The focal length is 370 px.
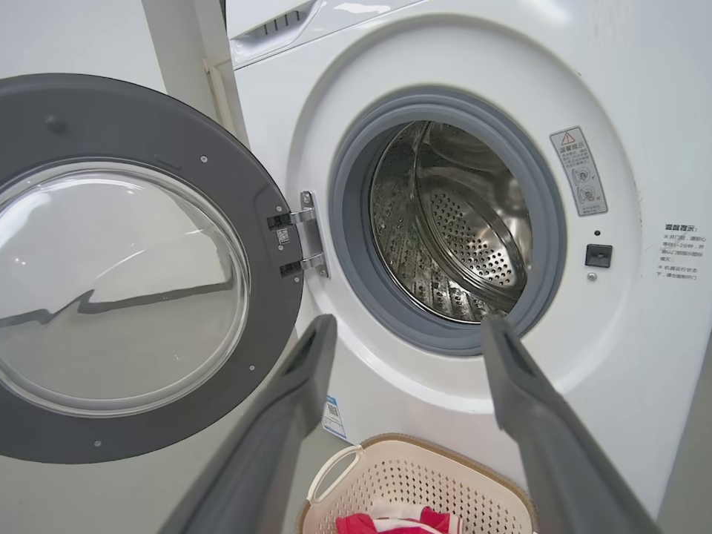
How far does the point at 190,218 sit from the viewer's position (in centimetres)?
49.0

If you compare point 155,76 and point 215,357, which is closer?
point 215,357

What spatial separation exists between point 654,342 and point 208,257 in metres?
0.530

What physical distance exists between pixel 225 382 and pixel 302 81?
448mm

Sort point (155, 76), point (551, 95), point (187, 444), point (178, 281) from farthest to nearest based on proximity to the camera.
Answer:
1. point (155, 76)
2. point (187, 444)
3. point (178, 281)
4. point (551, 95)

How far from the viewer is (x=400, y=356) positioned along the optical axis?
59.0 centimetres

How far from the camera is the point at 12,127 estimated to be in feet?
1.350

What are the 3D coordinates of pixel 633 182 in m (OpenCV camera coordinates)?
(0.242, -0.075, 0.299)

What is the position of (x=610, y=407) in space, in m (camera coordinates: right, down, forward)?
(0.280, 0.156, 0.363)

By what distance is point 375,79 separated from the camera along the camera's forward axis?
1.502 feet

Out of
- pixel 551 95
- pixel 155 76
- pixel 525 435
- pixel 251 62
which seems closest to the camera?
pixel 525 435

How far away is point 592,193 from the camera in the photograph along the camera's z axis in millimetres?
336

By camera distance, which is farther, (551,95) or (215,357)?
(215,357)

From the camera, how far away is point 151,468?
83.4 cm

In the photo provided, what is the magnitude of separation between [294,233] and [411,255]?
0.341m

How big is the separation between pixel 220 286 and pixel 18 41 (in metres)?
2.086

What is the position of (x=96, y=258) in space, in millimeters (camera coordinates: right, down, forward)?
(-298, -8, 446)

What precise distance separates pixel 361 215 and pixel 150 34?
2.133m

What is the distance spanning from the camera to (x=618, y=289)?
340 mm

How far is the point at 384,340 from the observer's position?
1.988ft

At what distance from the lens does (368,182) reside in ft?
1.972

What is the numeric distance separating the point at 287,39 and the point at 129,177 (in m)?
0.271

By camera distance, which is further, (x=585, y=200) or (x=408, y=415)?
(x=408, y=415)
